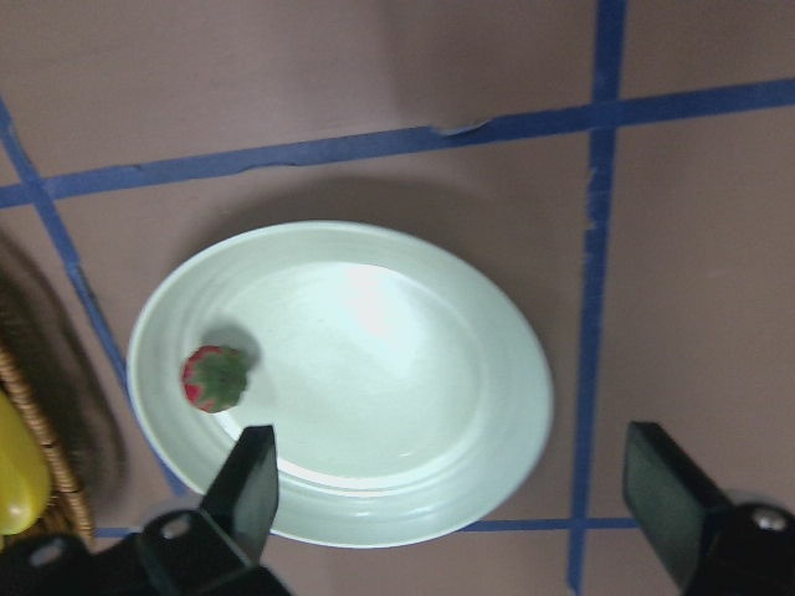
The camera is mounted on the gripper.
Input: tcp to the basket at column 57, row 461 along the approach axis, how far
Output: approximately 11 cm
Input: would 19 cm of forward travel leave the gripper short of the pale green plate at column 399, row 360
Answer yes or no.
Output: no
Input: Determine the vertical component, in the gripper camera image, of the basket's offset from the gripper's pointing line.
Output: down by 7 cm
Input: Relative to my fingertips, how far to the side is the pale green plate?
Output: left by 2 cm
